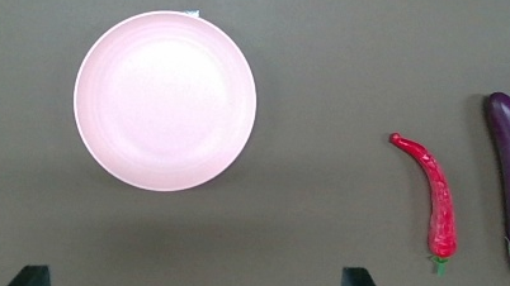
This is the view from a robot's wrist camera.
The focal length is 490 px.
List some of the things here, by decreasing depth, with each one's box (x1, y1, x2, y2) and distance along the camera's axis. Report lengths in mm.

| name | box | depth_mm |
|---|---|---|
| red chili pepper | [389, 133, 457, 275] | 580 |
| pink plate | [74, 11, 256, 191] | 557 |

